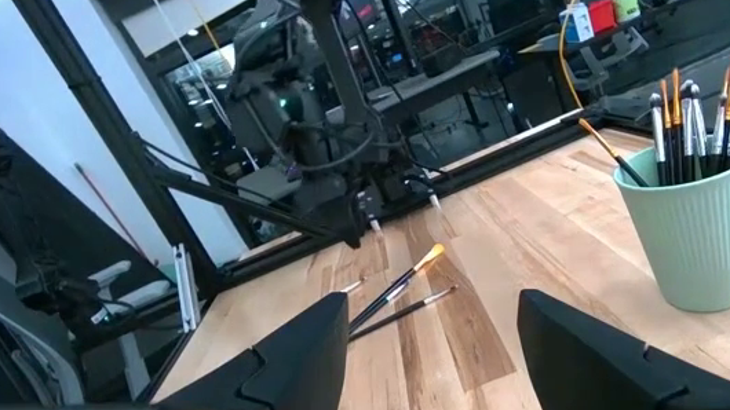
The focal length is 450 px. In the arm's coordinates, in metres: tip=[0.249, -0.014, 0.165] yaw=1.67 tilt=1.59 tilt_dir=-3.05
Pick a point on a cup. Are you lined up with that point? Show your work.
Cup: pixel (690, 216)
Where the gripper would land if lowered straight down: below the picture
Error right in the picture ≈ 0.144 m
Error up in the picture ≈ 0.170 m
Picture right, in the arm's axes = (cos(yaw), sin(yaw)) = (cos(1.67), sin(1.67)) = (-0.099, 0.995)
Picture up, in the arm's axes = (-sin(yaw), cos(yaw)) = (-0.995, -0.099)
Move = error right * picture right + error up * picture up = 0.144 * (-0.099, 0.995) + 0.170 * (-0.995, -0.099) = (-0.183, 0.126) m
Target = tip + move = (0.249, -0.014) + (-0.183, 0.126) = (0.066, 0.112) m
Length of the move = sqrt((-0.183)^2 + 0.126^2) = 0.222 m
Lined up (within 0.02 m)? 0.222 >= 0.02, so no
